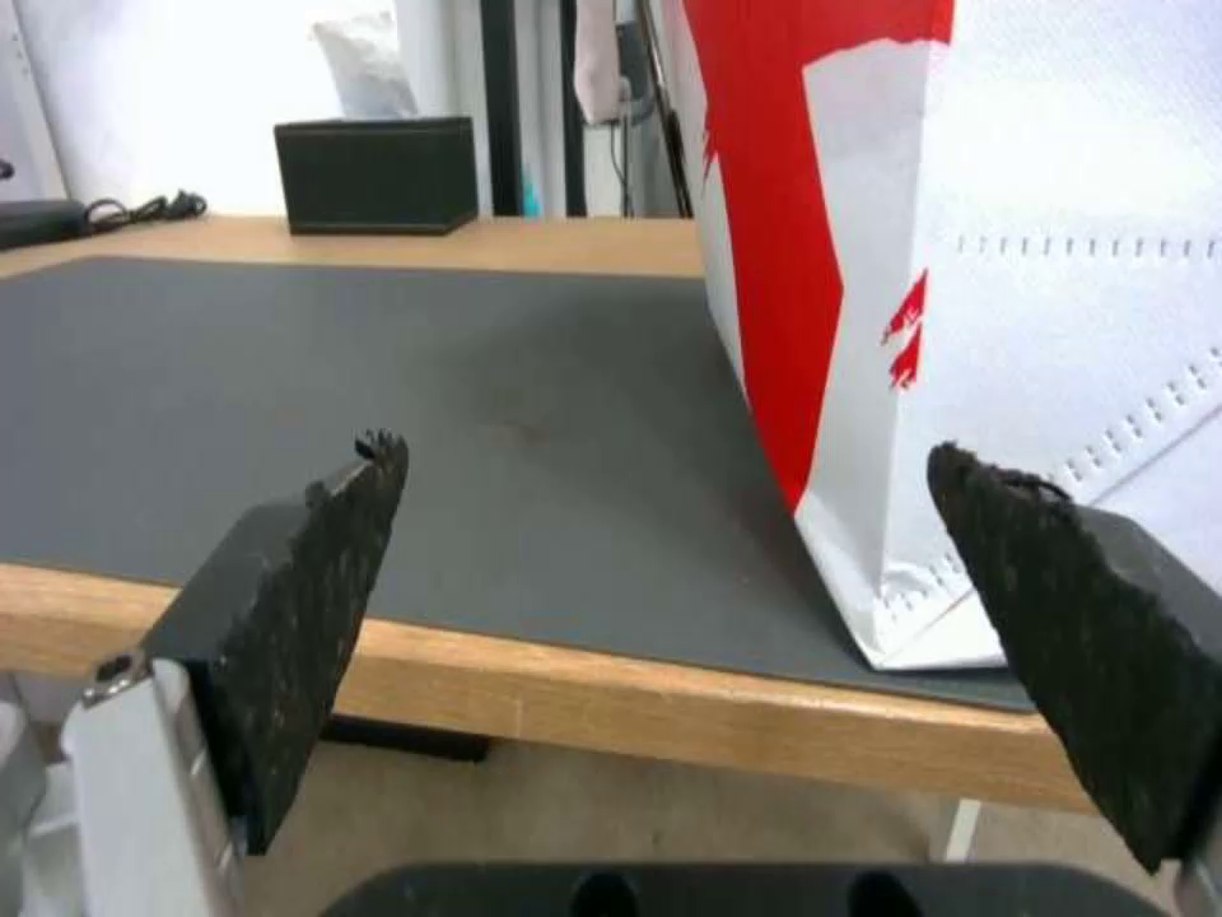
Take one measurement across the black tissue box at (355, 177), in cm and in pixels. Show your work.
Physical size: about 22.6 cm
Opposite edges: (281, 179), (474, 175)
Apparent size = sqrt((474 - 281)^2 + (179 - 175)^2) = 193 px
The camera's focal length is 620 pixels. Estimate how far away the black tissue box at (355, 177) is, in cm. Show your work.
Distance = focal length * physical size / apparent size = 620 * 22.6 / 193 = 72.6 cm
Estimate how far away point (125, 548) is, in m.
0.26
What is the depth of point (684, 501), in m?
0.28
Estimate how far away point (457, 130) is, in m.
0.74
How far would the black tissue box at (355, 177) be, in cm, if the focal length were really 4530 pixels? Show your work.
Distance = focal length * physical size / apparent size = 4530 * 22.6 / 193 = 530.5 cm
